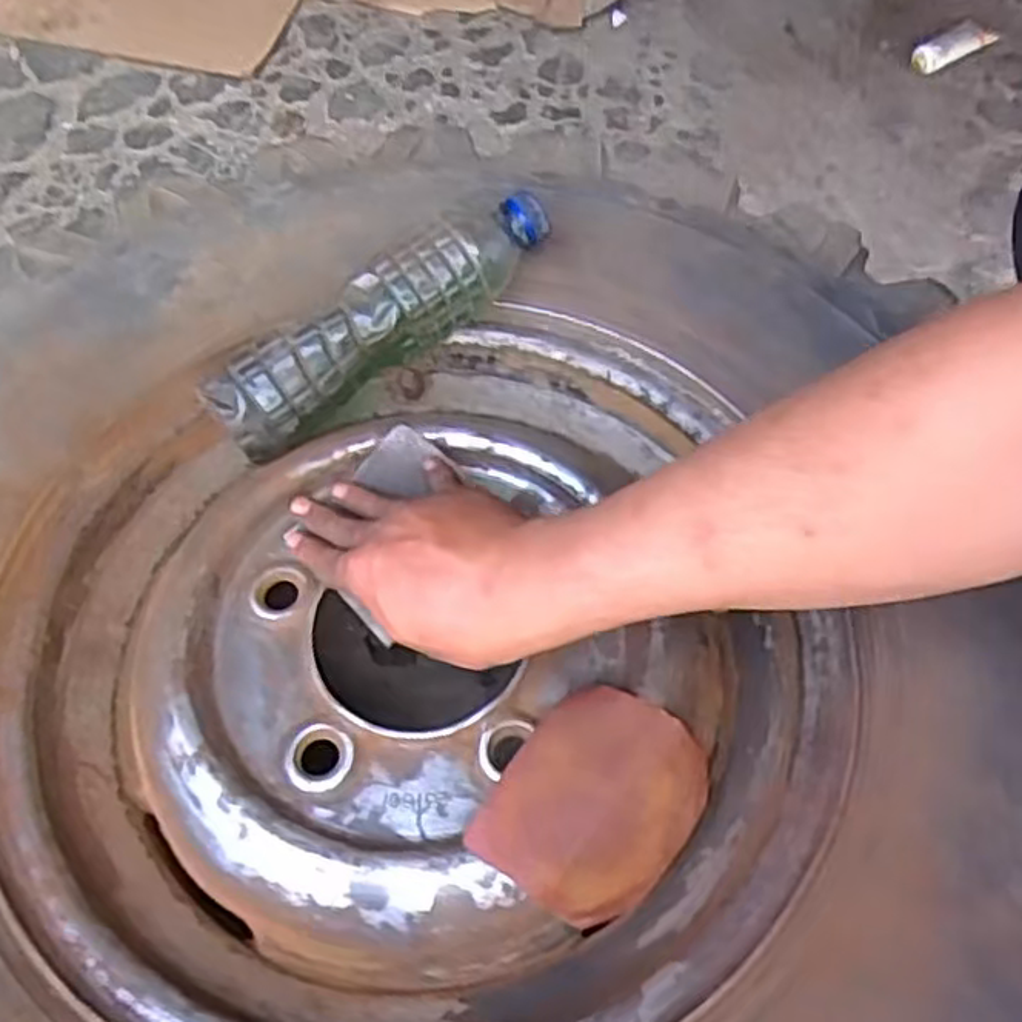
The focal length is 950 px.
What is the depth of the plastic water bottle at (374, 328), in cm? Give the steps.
Edges: (227, 429), (540, 205)
Actual size ≈ 23.3 cm
Size in the image = √((540 − 227)² + (429 − 205)²) = 385 px
Distance from the camera = focal length × actual size / size in the image = 950 × 23.3 / 385 = 57.5 cm
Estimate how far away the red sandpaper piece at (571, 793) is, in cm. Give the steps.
Edges: (661, 707), (532, 901)
Actual size ≈ 11.2 cm
Size in the image = √((661 − 532)² + (901 − 707)²) = 233 px
Distance from the camera = focal length × actual size / size in the image = 950 × 11.2 / 233 = 45.7 cm
